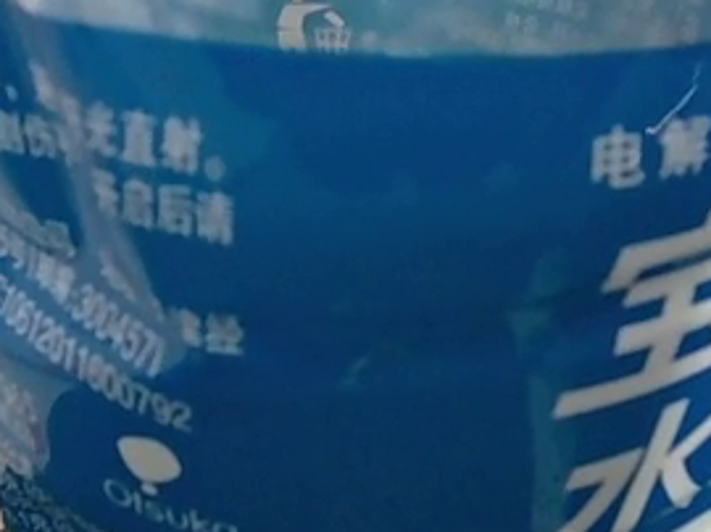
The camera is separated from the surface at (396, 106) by 6 cm.
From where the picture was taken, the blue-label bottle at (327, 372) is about 6 cm away.
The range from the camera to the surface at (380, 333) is 6 cm.
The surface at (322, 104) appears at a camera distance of 6 cm.
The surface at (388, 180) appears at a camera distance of 6 cm.
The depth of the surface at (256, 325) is 6 cm.
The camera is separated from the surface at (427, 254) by 6 cm.
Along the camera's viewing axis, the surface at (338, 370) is 6 cm out.
